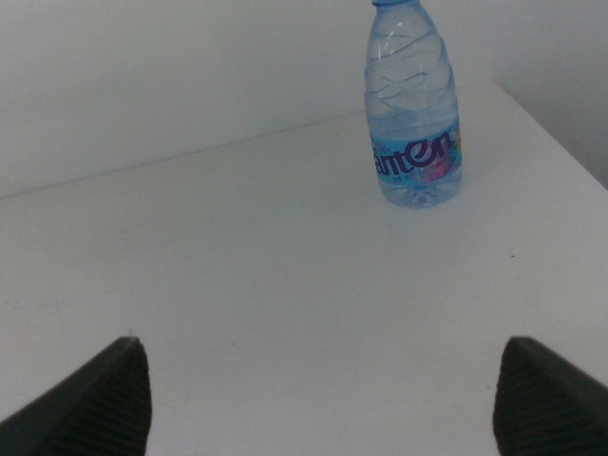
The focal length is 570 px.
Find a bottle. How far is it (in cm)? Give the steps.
Location: (412, 105)
Endpoints: (366, 106), (455, 98)
Span in pixels = √((455 − 366)² + (106 − 98)²) = 89 px
Actual span ≈ 6.2 cm
Distance from the camera = focal length × actual span / span in pixels = 570 × 6.2 / 89 = 39.7 cm
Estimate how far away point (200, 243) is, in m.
0.470
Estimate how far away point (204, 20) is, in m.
0.557
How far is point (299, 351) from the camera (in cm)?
34.0
